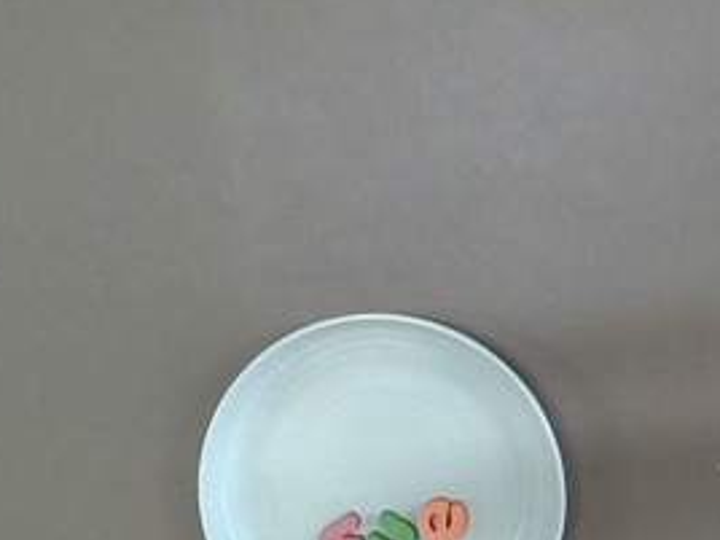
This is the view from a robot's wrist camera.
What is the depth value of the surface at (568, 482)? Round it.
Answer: Approximately 56 centimeters
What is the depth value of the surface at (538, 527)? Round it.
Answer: Approximately 55 centimeters
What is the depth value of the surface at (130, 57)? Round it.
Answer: Approximately 59 centimeters
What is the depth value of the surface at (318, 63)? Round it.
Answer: Approximately 57 centimeters
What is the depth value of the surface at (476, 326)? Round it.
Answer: Approximately 56 centimeters
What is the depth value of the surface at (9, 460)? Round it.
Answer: Approximately 62 centimeters
